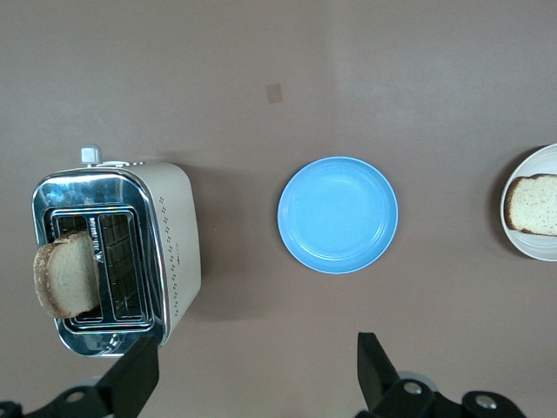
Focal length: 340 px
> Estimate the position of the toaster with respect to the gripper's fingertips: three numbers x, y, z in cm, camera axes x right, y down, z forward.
(-16.5, -6.7, 23.7)
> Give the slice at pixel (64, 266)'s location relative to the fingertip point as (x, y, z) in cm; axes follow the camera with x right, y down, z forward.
(-24.4, 0.0, 22.9)
